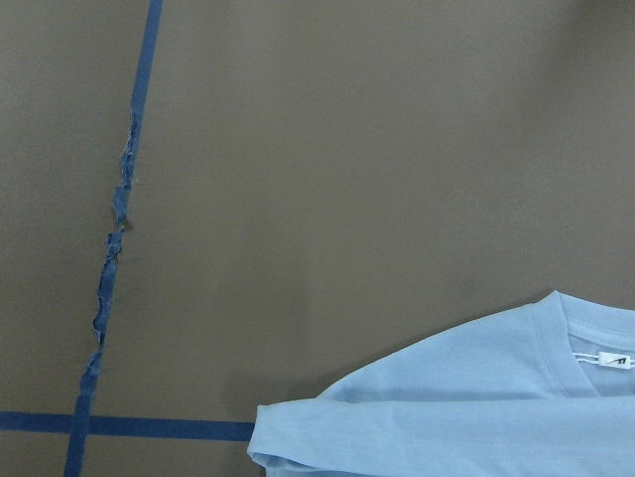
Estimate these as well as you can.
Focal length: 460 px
the point at (x=62, y=46) or the point at (x=585, y=323) in front = the point at (x=585, y=323)
the point at (x=68, y=323) camera range = 276 mm
the point at (x=418, y=411) observed depth = 259 mm
the point at (x=135, y=376) distance from viewpoint = 268 mm
the point at (x=437, y=112) distance to camera = 324 mm
the point at (x=51, y=178) distance from lens = 304 mm
3D distance between the point at (x=62, y=46) and the point at (x=135, y=376) = 243 mm
